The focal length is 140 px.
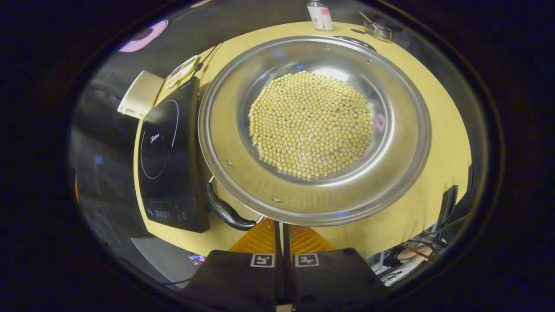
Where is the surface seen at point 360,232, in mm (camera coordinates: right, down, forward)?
(125, 124, 155)

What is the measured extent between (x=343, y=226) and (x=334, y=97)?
0.691 feet

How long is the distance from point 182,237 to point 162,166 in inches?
8.37

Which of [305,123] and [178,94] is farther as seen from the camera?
[178,94]

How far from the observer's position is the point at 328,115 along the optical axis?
0.556 ft

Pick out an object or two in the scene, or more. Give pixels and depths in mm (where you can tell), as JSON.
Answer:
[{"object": "black cooktop", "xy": [167, 151], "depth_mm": 213}, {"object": "bean-filled round steel pot", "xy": [403, 173]}]

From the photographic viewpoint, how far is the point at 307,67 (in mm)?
176

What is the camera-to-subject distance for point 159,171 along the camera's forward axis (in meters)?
0.215

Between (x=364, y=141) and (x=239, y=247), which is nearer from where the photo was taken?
(x=239, y=247)

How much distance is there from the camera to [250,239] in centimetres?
9.1

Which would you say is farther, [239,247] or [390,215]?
[390,215]

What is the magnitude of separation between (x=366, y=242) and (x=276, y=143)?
0.230 m

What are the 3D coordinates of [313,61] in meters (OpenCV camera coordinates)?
(0.057, -0.178, 0.165)

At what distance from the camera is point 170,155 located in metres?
0.208

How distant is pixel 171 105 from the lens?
0.232 m

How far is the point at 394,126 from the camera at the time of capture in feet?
0.419

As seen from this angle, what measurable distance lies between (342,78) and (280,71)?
0.101 metres

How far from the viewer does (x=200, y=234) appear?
224 mm
